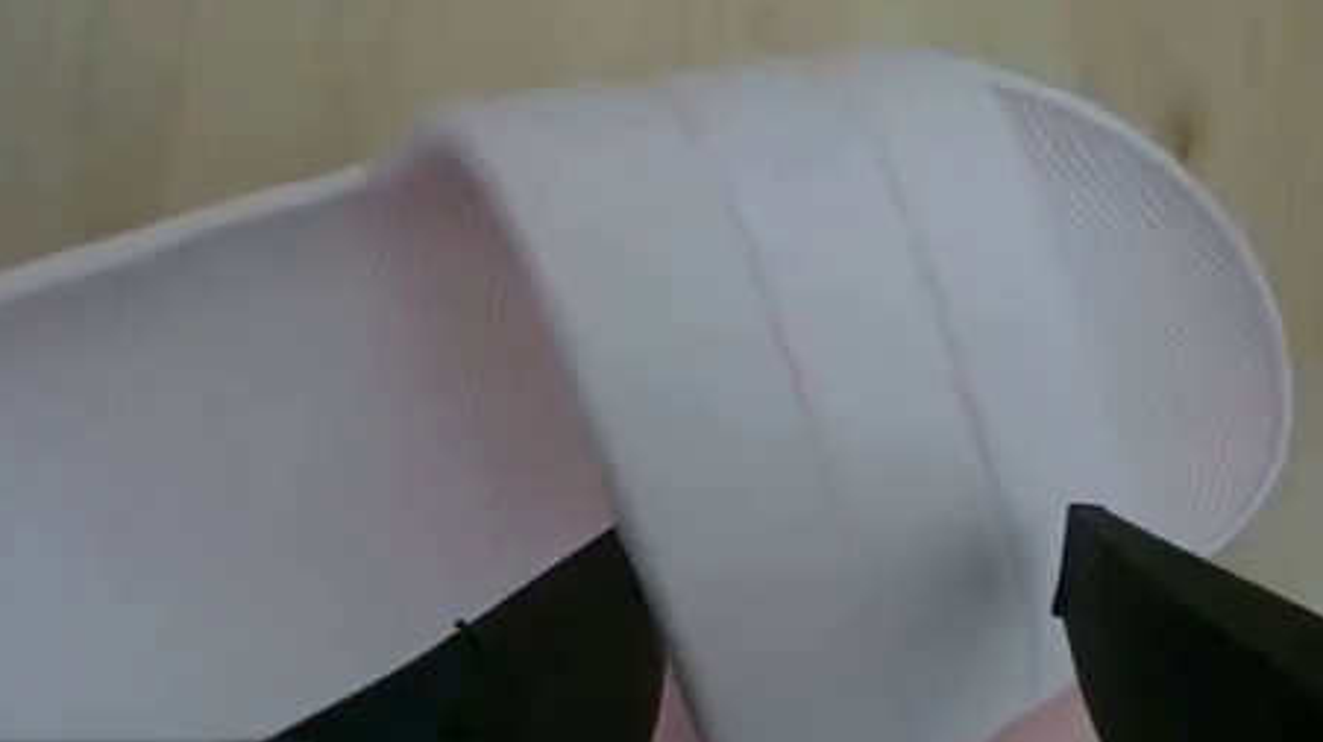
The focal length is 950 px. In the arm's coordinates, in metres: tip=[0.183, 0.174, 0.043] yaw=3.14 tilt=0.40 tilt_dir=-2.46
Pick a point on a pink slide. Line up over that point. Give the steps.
Pink slide: pixel (787, 312)
Going straight down, the gripper lands at: (860, 547)
Gap right in the image ~ -0.008 m
Gap up in the image ~ 0.027 m
Image right, in the arm's axes = (cos(yaw), sin(yaw)) = (cos(3.14), sin(3.14)) = (-1.000, 0.002)
Image up, in the arm's axes = (-sin(yaw), cos(yaw)) = (-0.002, -1.000)
Move = gap right * image right + gap up * image up = -0.008 * (-1.000, 0.002) + 0.027 * (-0.002, -1.000) = (0.008, -0.027) m
Goal = tip + move = (0.183, 0.174) + (0.008, -0.027) = (0.191, 0.147) m
Distance to move = sqrt(0.008**2 + (-0.027)**2) = 0.028 m
Lined up to begin with (within 0.02 m)? 0.028 >= 0.02, so no
